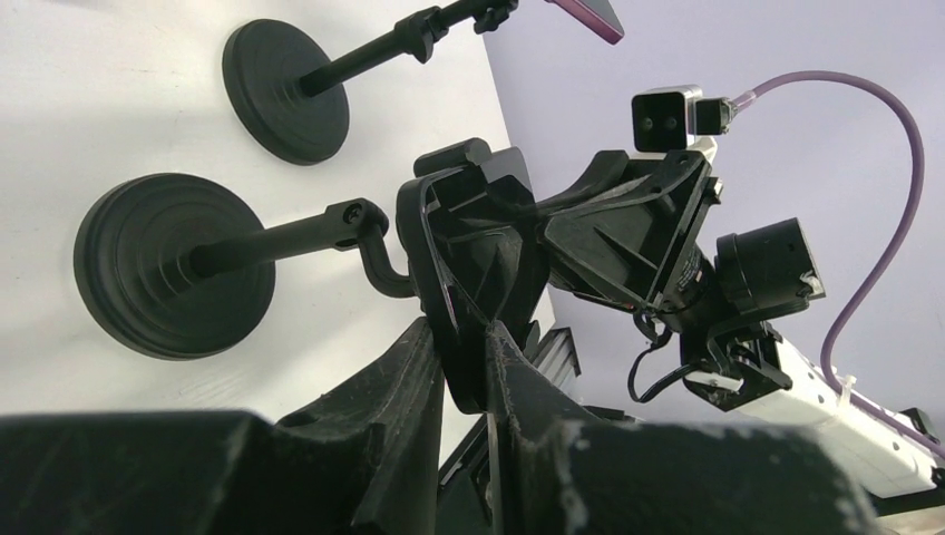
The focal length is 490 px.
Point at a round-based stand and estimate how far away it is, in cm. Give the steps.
Location: (178, 314)
Opposite edges: (146, 176), (200, 356)
Size in the image = √((200 − 146)² + (356 − 176)²) = 188 px
Actual size ≈ 10.8 cm
Depth = focal length × actual size / size in the image = 490 × 10.8 / 188 = 28.1 cm
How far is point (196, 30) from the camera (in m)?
0.324
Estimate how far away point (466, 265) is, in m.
0.156
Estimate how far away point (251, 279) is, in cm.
31.9
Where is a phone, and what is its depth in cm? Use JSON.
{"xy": [598, 22], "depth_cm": 25.2}
